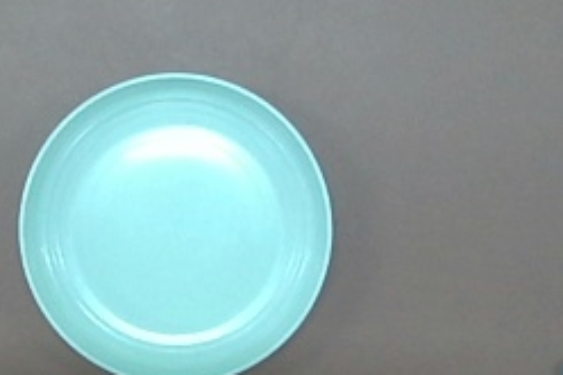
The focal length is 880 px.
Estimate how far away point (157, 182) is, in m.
0.571
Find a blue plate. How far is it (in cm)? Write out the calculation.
Position in the image: (175, 201)
Edges: (19, 229), (330, 229)
Size in the image = 330 - 19 = 311 px
True size ~ 19.7 cm
Distance from the camera = focal length * true size / size in the image = 880 * 19.7 / 311 = 55.7 cm
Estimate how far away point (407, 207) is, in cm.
57.9
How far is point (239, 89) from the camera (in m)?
0.541
